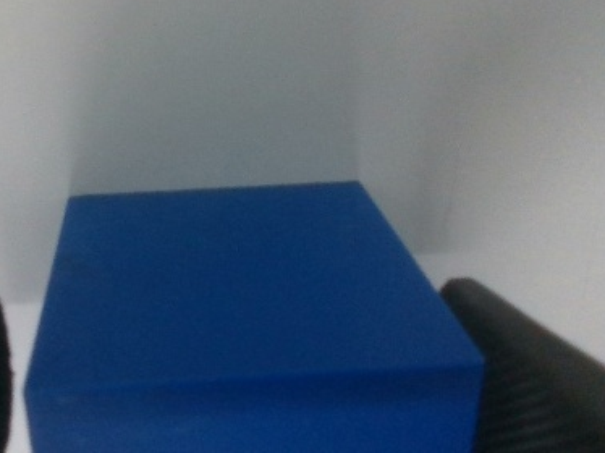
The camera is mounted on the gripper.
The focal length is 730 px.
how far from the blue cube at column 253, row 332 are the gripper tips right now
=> 2.4 centimeters
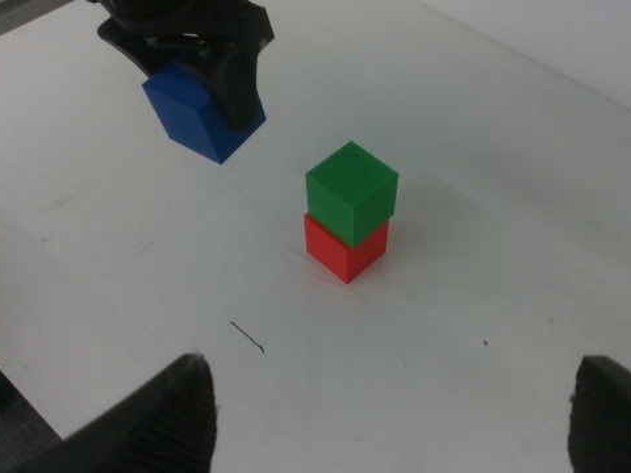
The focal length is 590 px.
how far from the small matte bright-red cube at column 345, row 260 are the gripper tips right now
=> 36.5 centimeters
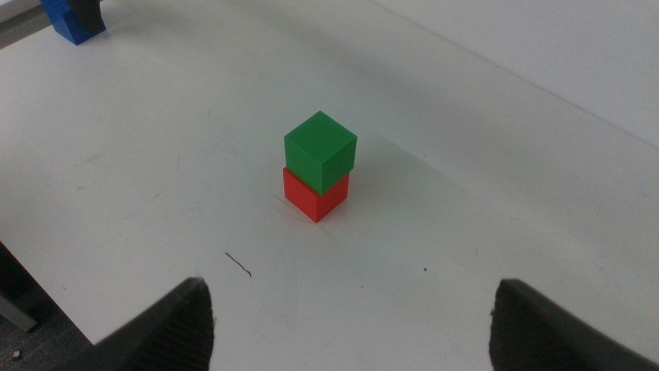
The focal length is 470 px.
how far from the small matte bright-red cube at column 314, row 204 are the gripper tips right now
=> 36.6 centimeters
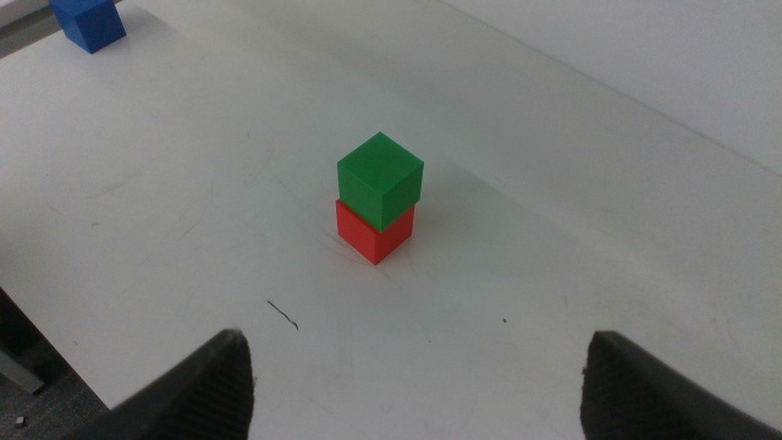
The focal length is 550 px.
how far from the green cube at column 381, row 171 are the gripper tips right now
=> 32.3 centimeters
